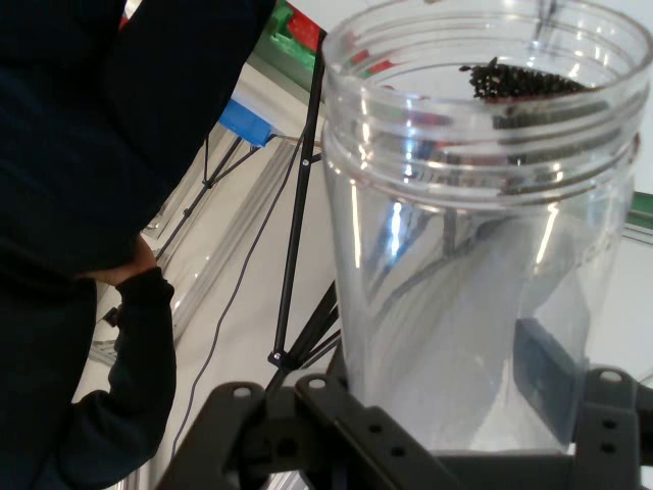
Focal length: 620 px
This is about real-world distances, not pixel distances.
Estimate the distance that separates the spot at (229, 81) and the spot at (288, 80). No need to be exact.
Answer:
Roughly 1 ft.
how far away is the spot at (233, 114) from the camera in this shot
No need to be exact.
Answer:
Roughly 7 ft.
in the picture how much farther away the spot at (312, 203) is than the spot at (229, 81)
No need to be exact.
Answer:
Roughly 4 ft.
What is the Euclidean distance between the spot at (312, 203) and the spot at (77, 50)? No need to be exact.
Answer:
Roughly 4 ft.
